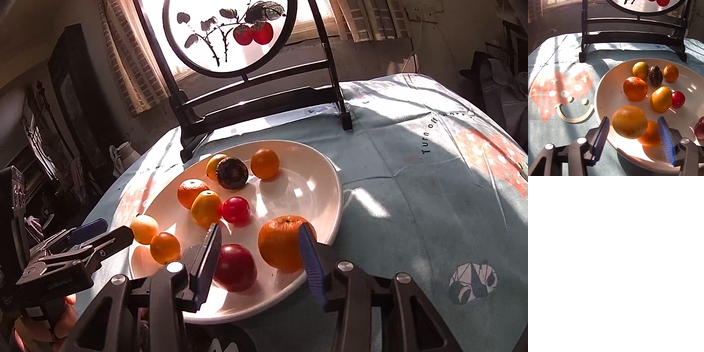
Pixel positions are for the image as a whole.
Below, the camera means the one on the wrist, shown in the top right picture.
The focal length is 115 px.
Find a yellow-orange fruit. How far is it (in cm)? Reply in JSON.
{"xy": [630, 122], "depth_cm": 9.7}
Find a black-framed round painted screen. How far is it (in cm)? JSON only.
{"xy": [633, 32], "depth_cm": 35.0}
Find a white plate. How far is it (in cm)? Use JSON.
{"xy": [606, 90], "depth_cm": 20.0}
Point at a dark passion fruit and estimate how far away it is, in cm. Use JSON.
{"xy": [655, 77], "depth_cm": 22.5}
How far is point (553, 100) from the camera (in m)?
0.18
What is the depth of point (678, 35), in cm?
38.1
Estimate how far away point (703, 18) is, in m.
0.88
